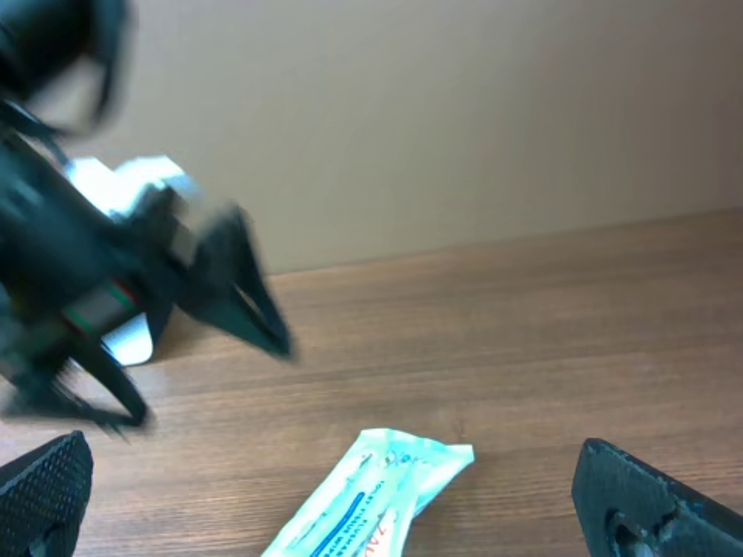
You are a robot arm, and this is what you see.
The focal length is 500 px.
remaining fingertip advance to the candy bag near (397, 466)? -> 0.146 metres
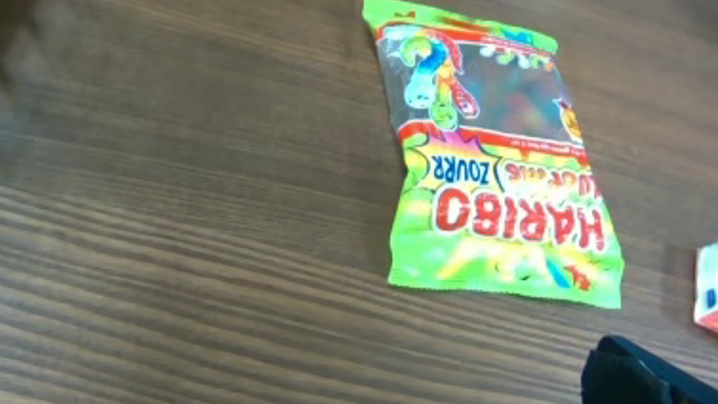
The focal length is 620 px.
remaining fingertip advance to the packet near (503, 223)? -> 0.198 metres
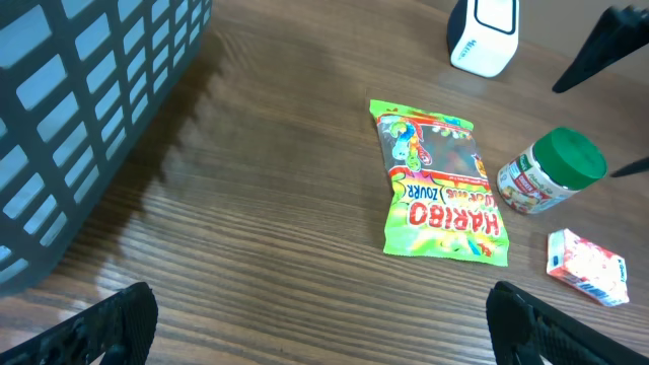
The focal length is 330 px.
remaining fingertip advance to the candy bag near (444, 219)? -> 0.199 metres
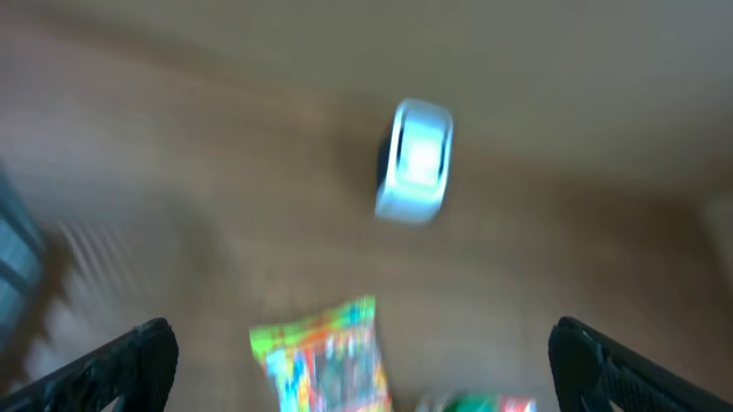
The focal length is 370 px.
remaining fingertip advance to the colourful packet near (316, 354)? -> 0.212 metres
